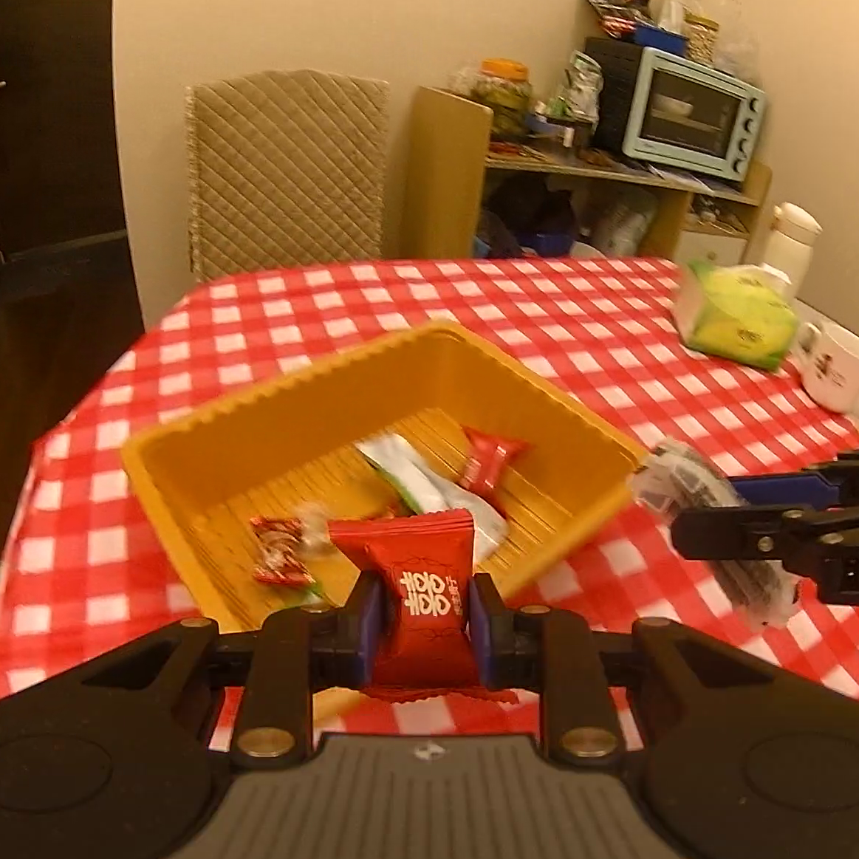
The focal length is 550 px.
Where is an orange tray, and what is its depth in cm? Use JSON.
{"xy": [235, 455], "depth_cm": 35.2}
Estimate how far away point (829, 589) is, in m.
0.12
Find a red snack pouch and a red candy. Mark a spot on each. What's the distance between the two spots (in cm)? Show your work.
Red snack pouch: pixel (424, 595), depth ≈ 14.2 cm
Red candy: pixel (491, 460), depth ≈ 36.6 cm
Offset across the image ≈ 5.3 cm
Depth offset = 36.6 − 14.2 = 22.4 cm
Distance = √(offset across the image² + depth offset²) = √(5.3² + 22.4²) = 23.0 cm
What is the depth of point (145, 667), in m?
0.08
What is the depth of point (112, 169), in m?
2.16
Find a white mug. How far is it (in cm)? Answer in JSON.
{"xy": [837, 367], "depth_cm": 51.0}
